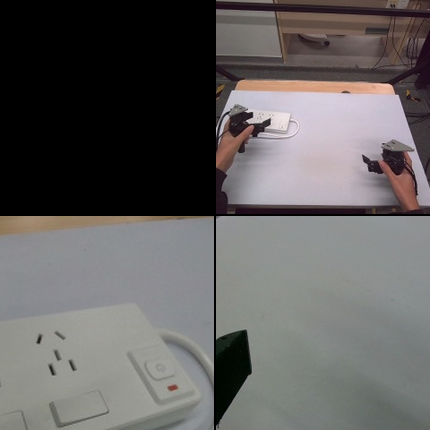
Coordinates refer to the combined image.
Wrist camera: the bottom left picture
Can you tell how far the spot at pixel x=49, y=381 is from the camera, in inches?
About 6.0 in
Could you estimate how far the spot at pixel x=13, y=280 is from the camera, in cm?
About 23.8 cm
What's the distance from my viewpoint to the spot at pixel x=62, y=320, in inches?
About 7.4 in
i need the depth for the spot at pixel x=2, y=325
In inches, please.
About 6.6 in
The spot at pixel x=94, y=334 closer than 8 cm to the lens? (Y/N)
N
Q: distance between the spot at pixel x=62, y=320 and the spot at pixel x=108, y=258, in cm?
About 13.9 cm
